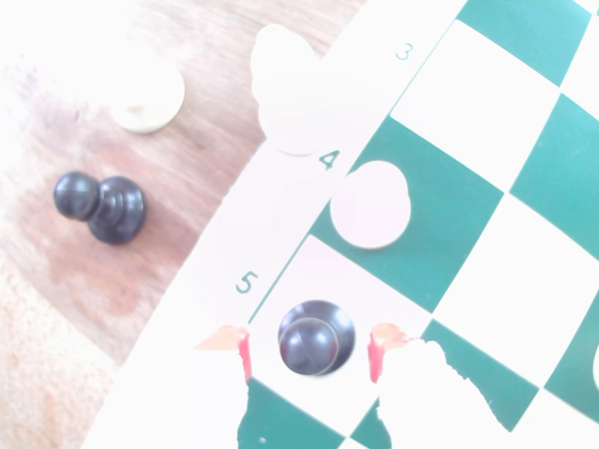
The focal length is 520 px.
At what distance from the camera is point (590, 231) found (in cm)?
11.9

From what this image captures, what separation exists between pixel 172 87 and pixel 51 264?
6.2 centimetres

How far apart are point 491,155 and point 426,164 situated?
0.059 ft

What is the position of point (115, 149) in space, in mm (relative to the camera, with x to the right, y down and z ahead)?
(-53, -22, 136)

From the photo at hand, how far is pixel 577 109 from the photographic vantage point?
0.405 feet

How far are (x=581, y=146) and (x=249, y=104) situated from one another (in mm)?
93

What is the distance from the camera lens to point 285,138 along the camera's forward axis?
0.408 ft

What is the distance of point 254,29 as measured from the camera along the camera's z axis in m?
0.14

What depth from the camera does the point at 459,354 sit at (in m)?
0.12

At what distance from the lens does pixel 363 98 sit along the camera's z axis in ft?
0.43

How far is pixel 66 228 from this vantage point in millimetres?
135

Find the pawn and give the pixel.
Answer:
[316,337]

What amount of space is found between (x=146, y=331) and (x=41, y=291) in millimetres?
38

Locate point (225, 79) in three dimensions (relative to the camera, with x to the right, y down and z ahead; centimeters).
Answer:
(-2.1, -4.0, 13.6)

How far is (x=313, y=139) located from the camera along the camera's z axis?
127 mm
